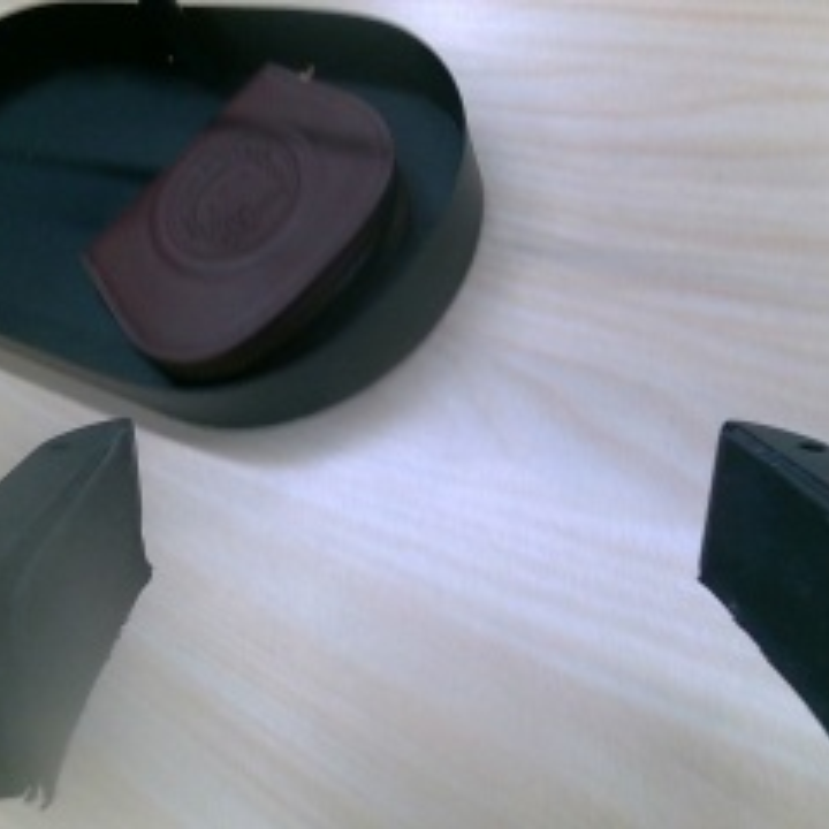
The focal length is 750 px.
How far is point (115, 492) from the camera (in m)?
0.090
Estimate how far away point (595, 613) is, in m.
0.184
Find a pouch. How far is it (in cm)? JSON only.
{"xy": [253, 215], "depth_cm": 23.7}
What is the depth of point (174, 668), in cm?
21.4
